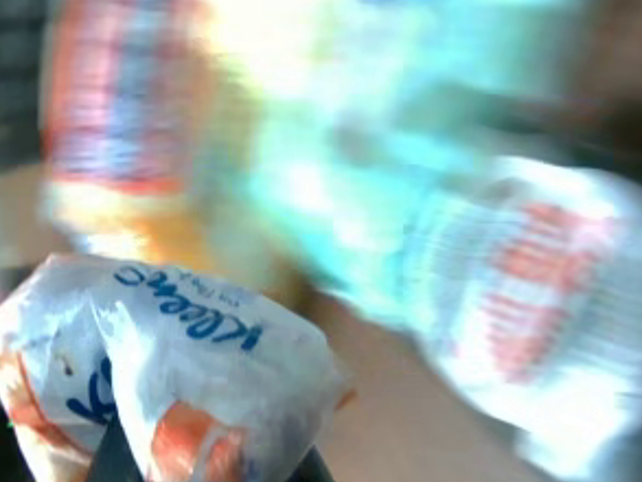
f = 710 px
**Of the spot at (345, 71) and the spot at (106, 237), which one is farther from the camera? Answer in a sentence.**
In terms of distance to the camera, between the spot at (106, 237) and the spot at (345, 71) the larger belongs to the spot at (106, 237).

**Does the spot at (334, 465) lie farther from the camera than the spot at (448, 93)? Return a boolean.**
True

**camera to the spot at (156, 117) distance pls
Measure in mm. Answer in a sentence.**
Judging by eye, the spot at (156, 117) is 237 mm from the camera.

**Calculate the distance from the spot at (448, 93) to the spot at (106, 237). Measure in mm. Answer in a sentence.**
The straight-line distance between the spot at (448, 93) and the spot at (106, 237) is 131 mm.

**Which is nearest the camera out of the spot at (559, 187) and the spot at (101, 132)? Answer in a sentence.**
Measured from the camera, the closer of the spot at (559, 187) and the spot at (101, 132) is the spot at (559, 187).

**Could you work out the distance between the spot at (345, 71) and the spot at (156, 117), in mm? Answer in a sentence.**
The spot at (345, 71) and the spot at (156, 117) sit about 74 mm from each other.

